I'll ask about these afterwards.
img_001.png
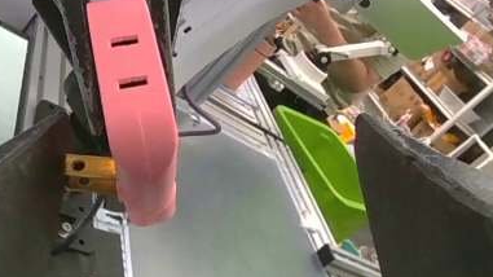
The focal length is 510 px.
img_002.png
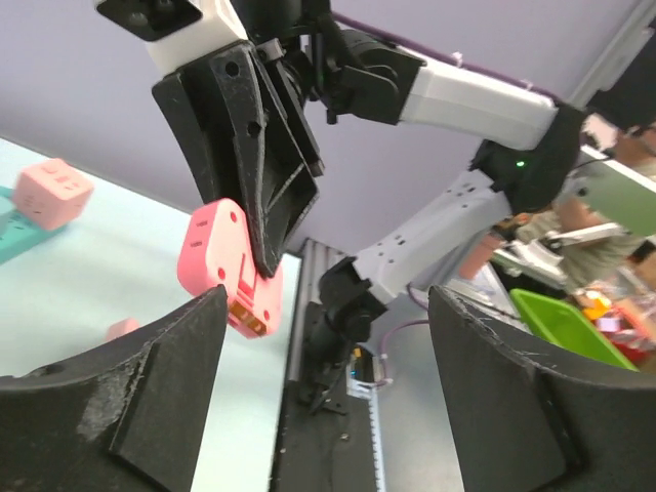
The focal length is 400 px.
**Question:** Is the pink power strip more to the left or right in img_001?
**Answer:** Left

